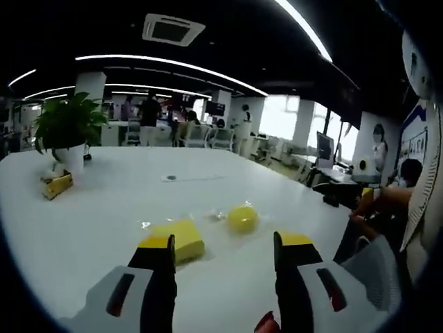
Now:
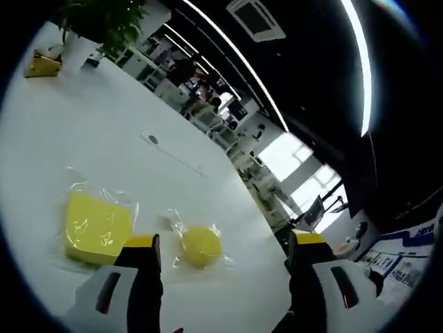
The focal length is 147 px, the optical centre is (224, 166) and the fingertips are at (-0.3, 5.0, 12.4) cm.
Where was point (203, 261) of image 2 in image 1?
[248, 226]
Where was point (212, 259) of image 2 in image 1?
[254, 223]
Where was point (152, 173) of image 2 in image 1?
[186, 196]
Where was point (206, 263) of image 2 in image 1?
[252, 227]
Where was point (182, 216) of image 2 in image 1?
[221, 208]
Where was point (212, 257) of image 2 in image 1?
[254, 221]
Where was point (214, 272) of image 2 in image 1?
[261, 231]
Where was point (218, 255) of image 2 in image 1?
[255, 217]
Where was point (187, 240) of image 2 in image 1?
[230, 218]
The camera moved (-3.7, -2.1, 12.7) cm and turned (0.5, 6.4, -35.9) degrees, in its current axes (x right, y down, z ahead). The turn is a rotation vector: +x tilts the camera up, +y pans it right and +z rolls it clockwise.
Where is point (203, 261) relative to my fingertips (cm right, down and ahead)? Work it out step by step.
In image 1: (248, 226)
Lens distortion: too large to triangulate
Depth by eye: about 21.7 cm
Right of the camera: about -3.6 cm
Down from the camera: about 16.6 cm
Offset = (right, down, depth) - fingertips = (-3.6, 16.6, 21.7) - (-0.3, 5.0, 12.4) = (-3.3, 11.6, 9.3) cm
Between the fingers? no
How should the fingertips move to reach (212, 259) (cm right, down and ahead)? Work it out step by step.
In image 1: (254, 223)
Lens distortion: too large to triangulate
Depth by eye: about 22.2 cm
Right of the camera: about -2.1 cm
Down from the camera: about 16.3 cm
Offset = (right, down, depth) - fingertips = (-2.1, 16.3, 22.2) - (-0.3, 5.0, 12.4) = (-1.8, 11.3, 9.8) cm
Between the fingers? no
